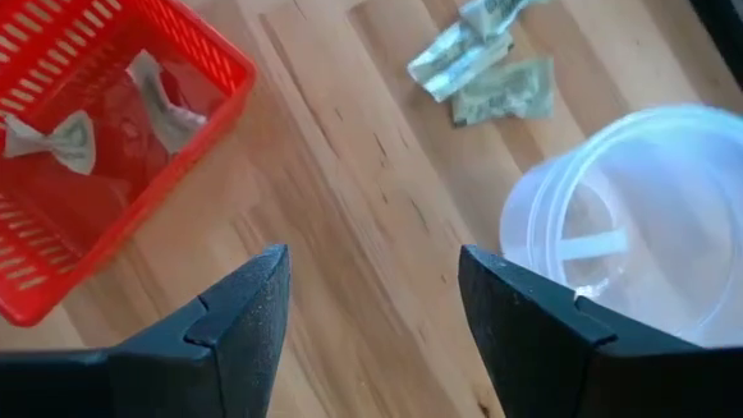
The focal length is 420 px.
* **fingertips to the basket near [65, 124] (metres; count right and down and forward as positive):** [-0.158, -0.011, 0.121]
